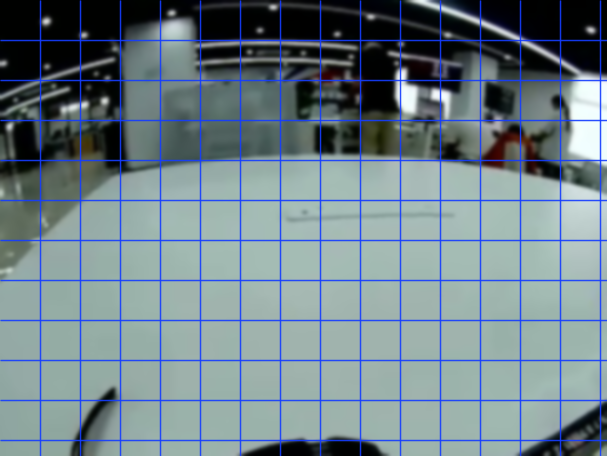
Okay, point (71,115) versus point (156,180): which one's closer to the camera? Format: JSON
{"estimate": "point (156,180)"}
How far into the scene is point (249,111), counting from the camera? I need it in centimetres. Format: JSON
{"estimate_cm": 117.9}
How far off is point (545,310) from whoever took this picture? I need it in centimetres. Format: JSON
{"estimate_cm": 27.5}
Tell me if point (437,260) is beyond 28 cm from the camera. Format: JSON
{"estimate": true}
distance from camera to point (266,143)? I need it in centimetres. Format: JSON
{"estimate_cm": 119.5}
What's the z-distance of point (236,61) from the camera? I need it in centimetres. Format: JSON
{"estimate_cm": 557.9}
